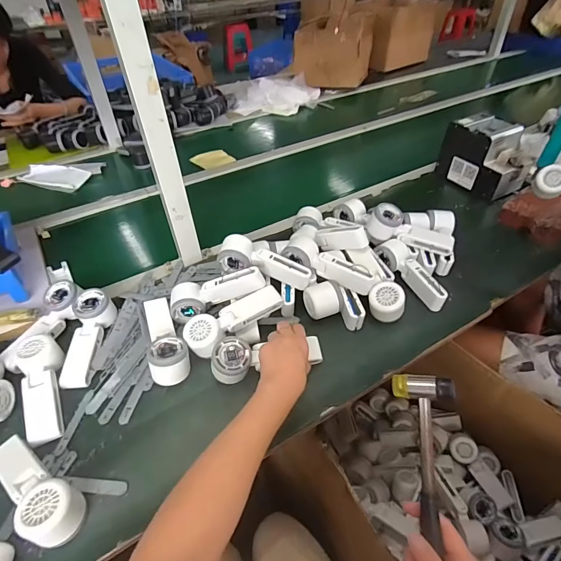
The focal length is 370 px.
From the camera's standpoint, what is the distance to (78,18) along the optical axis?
0.991 m

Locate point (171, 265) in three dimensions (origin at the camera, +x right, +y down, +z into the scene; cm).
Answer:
(-22.7, -3.1, 76.5)

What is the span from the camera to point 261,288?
0.635 m

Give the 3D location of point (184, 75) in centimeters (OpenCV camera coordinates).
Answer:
(-43.0, -92.3, 164.3)

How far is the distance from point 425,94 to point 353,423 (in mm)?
1346

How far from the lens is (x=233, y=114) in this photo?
1.426 m

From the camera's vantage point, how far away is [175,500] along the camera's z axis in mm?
339

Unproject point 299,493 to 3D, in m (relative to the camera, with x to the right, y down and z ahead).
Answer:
(0.038, 0.433, 0.745)

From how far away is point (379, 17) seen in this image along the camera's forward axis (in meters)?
1.715

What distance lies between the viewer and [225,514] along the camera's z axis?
35.1 cm

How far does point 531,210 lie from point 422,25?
4.460 feet

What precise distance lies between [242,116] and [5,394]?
1.222 meters

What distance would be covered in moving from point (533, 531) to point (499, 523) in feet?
0.247

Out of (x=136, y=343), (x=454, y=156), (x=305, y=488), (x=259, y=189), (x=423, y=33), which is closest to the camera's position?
(x=136, y=343)

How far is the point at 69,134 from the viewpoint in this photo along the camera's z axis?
1191 mm

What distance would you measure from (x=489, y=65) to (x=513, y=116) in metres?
0.309

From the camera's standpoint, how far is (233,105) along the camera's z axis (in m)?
1.425

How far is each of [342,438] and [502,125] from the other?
900mm

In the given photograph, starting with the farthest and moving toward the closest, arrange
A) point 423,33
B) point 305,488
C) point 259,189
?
point 259,189 → point 423,33 → point 305,488

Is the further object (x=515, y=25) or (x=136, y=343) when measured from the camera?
(x=515, y=25)

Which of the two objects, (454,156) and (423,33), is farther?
(423,33)

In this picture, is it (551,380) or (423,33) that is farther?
(423,33)

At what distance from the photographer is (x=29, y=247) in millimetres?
821
